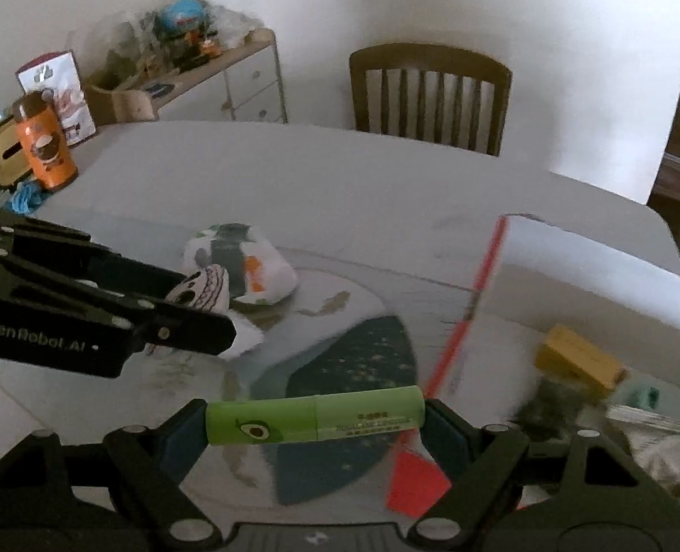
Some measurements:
How far from point <411, 354> is point <603, 320>? Give it in inches. -> approximately 6.7 inches
Point <234, 136> is how far from the camera? Give it in inches. -> approximately 26.8 inches
Point <10, 124> and point <603, 320>: which of them is farther from the lens? -> point <10, 124>
If you measured straight from point <10, 124> to point <174, 114> with a ruler, what would you get? Give it in inches. -> approximately 15.0 inches
I want to know how far point <155, 445> is from the camera. Give it in inches. -> approximately 3.5 inches
depth from camera for point <411, 354>
Give it in inches. -> approximately 13.5 inches
From where the camera sits, does point <82, 191> lie nearer than point <174, 114>? -> yes
Quick check: how far is point <155, 445> from point <82, 191>? Give it in inches. -> approximately 26.6 inches
